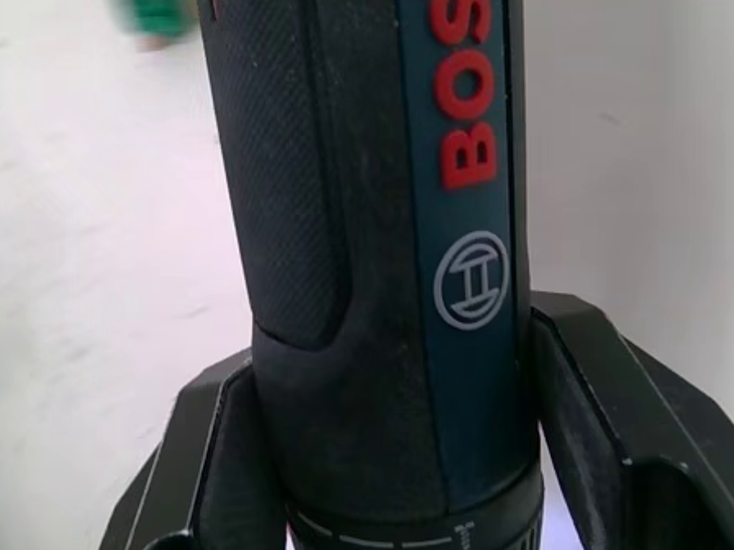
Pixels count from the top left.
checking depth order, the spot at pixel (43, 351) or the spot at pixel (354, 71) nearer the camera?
The spot at pixel (354, 71).
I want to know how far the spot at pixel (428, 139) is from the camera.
~6.4 cm.
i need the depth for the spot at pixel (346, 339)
~6.9 cm.
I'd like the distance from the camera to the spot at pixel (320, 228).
~6.6 cm.
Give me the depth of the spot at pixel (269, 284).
~7.3 cm.
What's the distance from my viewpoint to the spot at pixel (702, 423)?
~6.4 cm.
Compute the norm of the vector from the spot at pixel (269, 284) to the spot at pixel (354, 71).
~2.5 cm.
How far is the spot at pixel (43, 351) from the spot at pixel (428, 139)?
~18.2 cm.
